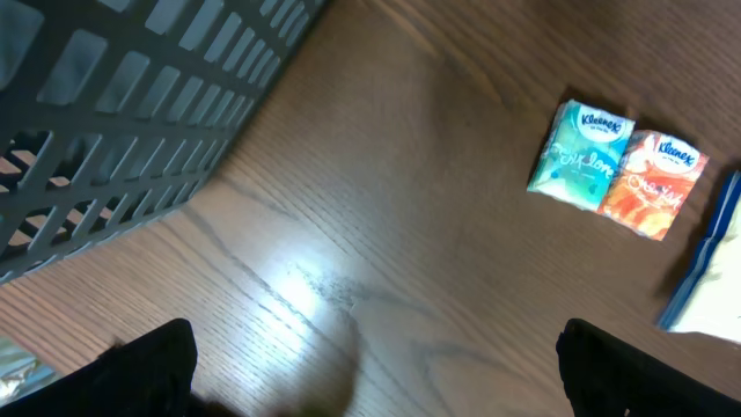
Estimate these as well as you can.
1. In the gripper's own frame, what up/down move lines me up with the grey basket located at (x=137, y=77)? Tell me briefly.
It's 5.4 cm up.
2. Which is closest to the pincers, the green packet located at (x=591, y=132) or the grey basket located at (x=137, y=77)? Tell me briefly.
That's the grey basket.
